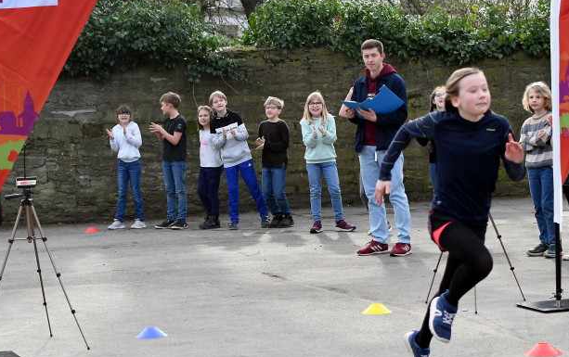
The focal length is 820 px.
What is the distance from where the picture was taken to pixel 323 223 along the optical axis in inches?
454

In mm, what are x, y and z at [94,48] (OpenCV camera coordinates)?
(-2922, -1997, 12622)

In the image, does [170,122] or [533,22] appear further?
[533,22]

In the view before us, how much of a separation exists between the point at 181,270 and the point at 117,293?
1.16m

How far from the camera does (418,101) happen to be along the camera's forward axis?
13.9m

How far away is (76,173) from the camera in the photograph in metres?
12.7

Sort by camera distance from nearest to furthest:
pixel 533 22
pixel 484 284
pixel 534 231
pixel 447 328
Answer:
pixel 447 328 → pixel 484 284 → pixel 534 231 → pixel 533 22

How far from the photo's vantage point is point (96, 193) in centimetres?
1281

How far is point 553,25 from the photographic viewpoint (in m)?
5.89

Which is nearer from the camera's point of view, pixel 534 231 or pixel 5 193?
pixel 534 231

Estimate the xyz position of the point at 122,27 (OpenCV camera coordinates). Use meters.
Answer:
(-2.50, -2.34, 12.69)

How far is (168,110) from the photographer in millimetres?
11911

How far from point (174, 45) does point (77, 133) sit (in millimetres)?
2022

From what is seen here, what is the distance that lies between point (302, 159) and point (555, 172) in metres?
7.79

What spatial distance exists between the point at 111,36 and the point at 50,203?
273 cm

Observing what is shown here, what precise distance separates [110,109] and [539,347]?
30.9ft

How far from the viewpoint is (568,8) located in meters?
5.88

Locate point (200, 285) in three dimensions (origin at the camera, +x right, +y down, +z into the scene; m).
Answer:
(-0.74, 0.94, 7.33)

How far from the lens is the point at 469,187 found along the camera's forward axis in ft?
14.6

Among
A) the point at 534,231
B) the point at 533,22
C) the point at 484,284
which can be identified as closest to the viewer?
the point at 484,284

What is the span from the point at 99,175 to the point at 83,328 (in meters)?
7.22

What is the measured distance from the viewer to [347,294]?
6.63 m
